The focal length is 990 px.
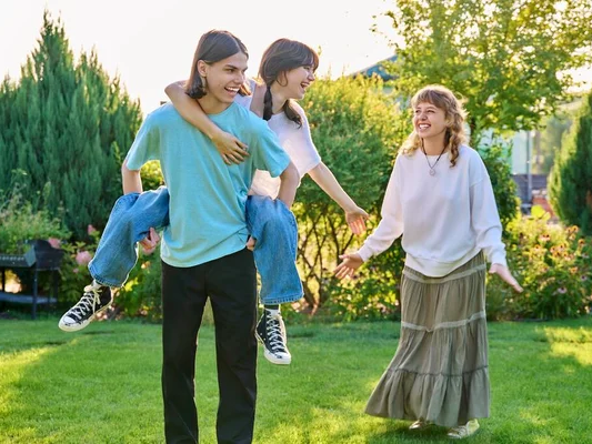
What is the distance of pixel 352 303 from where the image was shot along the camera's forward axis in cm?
1030

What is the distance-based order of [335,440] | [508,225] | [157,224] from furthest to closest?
[508,225], [335,440], [157,224]

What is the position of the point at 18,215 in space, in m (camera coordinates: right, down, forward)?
(-3.03, -0.07, 10.81)

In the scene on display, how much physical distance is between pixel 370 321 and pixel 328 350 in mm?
2257

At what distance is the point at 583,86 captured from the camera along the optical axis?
13.1 meters

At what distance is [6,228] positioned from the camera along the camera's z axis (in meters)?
10.4

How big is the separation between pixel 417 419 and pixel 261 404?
3.68 ft

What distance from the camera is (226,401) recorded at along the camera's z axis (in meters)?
3.95

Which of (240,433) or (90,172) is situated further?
(90,172)

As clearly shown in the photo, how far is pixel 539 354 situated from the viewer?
7.86m

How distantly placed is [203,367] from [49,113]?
5508mm

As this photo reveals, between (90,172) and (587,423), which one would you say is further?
(90,172)

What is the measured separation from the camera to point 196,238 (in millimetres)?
3749

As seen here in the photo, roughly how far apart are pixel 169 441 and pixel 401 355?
5.48ft

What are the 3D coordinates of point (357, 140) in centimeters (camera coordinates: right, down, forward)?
(63, -85, 1028)

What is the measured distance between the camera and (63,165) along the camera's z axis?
1151 cm

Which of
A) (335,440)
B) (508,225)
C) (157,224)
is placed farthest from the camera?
(508,225)

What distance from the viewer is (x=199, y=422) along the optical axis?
544 cm

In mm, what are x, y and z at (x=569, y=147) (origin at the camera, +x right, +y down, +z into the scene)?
(3465, -951, 12526)

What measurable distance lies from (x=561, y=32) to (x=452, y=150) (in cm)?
872

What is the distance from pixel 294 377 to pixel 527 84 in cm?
735

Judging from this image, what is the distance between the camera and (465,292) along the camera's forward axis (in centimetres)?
512

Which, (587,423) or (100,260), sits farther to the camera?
(587,423)
